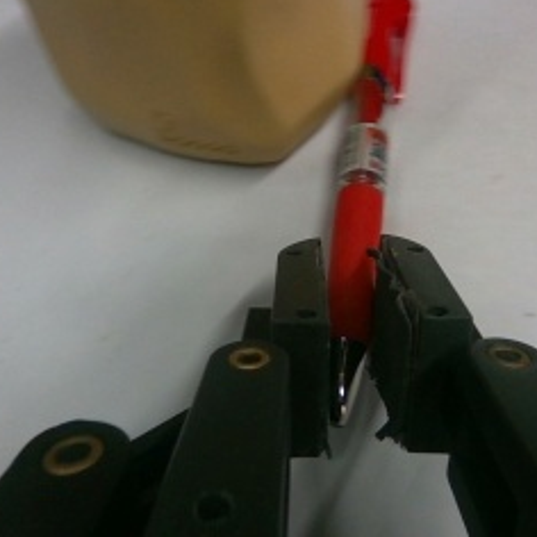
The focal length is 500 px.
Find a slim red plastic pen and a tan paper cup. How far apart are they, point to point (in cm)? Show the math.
Slim red plastic pen: at (356, 219), depth ≈ 9.9 cm
Tan paper cup: at (194, 69), depth ≈ 10.3 cm
Difference in the image plane ≈ 4.6 cm
Depth difference = 10.3 - 9.9 = 0.4 cm
Total distance = sqrt(difference in the image plane^2 + depth difference^2) = sqrt(4.6^2 + 0.4^2) = 4.6 cm
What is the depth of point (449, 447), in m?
0.077
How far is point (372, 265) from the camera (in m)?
0.095
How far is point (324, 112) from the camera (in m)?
0.130
